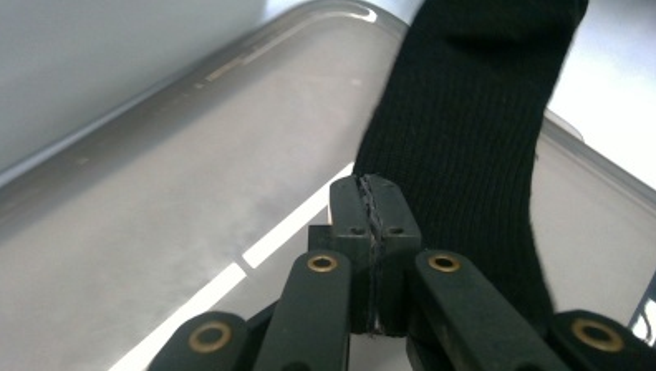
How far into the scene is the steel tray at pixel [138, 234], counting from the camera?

Roughly 122 millimetres

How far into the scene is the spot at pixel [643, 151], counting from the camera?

Roughly 160 millimetres

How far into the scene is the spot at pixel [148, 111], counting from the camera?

Roughly 144 millimetres

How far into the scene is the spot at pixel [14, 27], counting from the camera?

Roughly 95 millimetres

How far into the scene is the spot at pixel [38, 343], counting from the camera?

Roughly 105 millimetres

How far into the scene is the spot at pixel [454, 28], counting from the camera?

Roughly 166 millimetres

